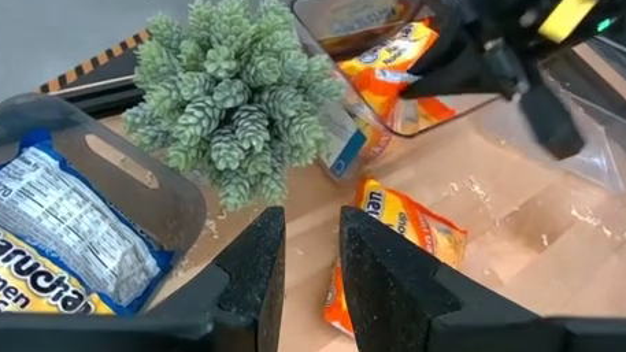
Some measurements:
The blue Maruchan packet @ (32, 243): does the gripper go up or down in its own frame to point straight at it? Down.
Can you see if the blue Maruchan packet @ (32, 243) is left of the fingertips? Yes.
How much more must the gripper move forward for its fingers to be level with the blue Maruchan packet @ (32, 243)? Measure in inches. 4.5 in.
